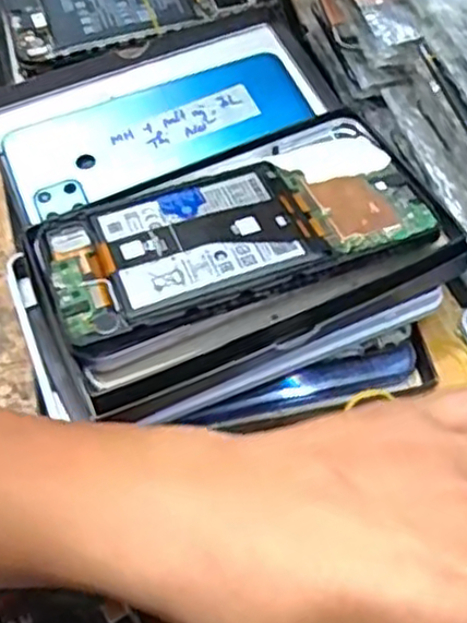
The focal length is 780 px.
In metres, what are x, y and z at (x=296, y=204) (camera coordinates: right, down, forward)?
(0.027, -0.047, 0.338)

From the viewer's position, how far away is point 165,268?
31.8 cm

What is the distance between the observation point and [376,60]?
0.364 m

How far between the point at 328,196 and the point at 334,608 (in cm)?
17.3

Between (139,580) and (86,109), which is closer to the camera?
(139,580)

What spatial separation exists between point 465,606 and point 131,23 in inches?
13.56

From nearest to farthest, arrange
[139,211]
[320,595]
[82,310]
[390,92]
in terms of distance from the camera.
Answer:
[320,595] < [82,310] < [139,211] < [390,92]

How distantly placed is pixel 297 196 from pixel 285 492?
0.461 feet

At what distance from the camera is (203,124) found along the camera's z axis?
0.407m

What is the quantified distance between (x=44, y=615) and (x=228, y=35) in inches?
12.08

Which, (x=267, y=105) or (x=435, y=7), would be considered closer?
(x=435, y=7)

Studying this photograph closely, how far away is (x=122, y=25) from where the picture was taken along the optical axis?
0.435 meters

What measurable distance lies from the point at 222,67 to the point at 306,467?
0.829ft

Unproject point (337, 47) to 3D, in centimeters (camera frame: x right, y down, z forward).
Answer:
(5.3, -13.4, 38.2)

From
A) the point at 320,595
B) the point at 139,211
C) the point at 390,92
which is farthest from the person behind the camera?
the point at 390,92

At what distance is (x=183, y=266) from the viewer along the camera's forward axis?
318 mm

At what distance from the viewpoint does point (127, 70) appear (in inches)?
16.68

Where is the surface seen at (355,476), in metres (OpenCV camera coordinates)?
(0.038, 0.050, 0.253)

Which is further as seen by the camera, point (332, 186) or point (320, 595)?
point (332, 186)

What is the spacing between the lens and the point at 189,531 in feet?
0.794

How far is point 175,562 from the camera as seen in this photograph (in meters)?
0.237

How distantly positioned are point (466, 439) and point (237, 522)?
85 mm

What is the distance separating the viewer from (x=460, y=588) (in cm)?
23.0
